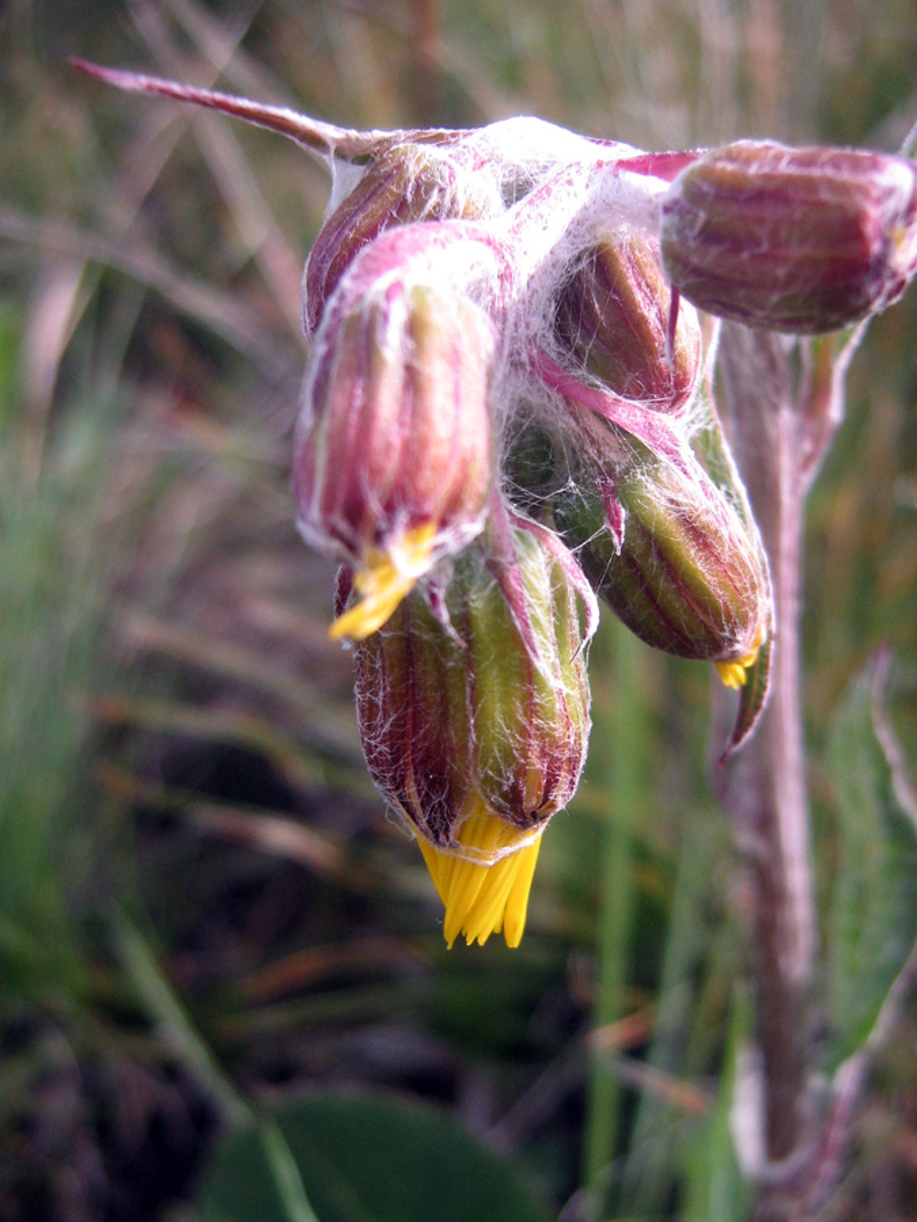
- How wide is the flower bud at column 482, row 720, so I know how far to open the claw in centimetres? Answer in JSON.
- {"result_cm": 0.8}
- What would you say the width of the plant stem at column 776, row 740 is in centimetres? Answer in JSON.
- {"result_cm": 0.3}
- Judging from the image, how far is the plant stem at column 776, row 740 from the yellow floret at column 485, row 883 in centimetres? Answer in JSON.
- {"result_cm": 1.7}
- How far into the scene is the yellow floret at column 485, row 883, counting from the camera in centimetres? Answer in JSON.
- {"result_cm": 5.4}
